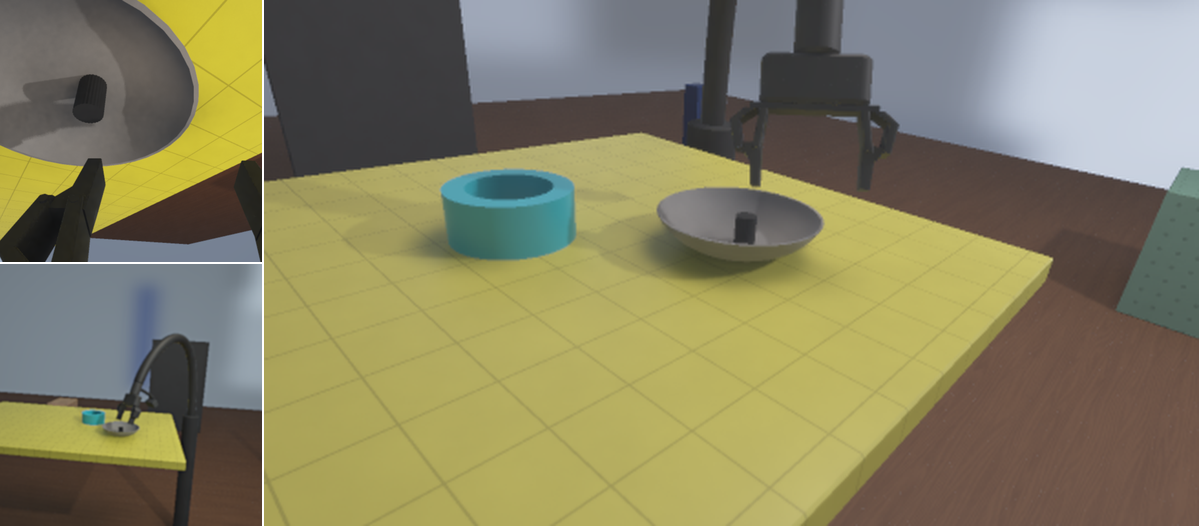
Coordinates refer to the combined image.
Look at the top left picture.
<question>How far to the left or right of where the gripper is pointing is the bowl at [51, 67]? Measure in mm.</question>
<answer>82 millimeters to the left, roughly.</answer>
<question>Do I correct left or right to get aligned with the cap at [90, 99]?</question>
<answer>Confirmed: left.</answer>
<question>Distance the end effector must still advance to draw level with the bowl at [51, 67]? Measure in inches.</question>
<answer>That'd be 1.8 inches.</answer>
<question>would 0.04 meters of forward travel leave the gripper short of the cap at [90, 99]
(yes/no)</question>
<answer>No.</answer>
